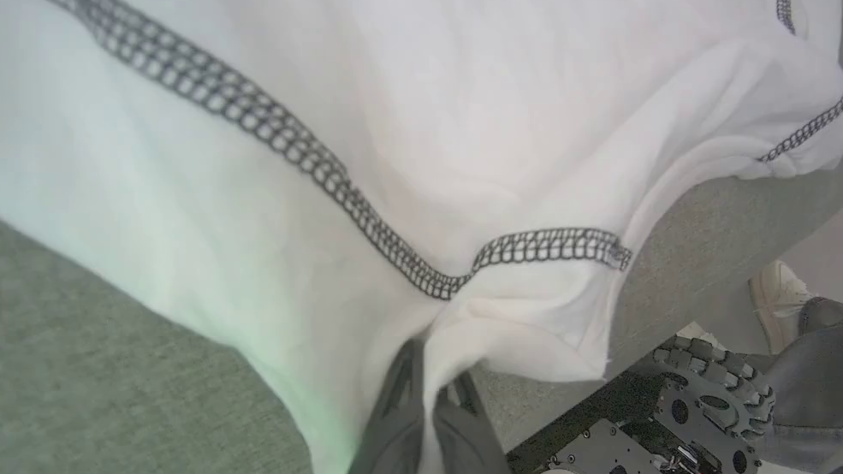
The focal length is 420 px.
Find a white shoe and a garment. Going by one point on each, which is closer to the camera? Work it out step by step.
White shoe: pixel (778, 290), depth ≈ 77.5 cm
Garment: pixel (353, 179), depth ≈ 10.2 cm
Comparison: 10.2 < 77.5
Closer: garment
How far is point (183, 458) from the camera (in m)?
0.084
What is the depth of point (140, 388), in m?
0.080
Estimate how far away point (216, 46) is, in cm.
7.4
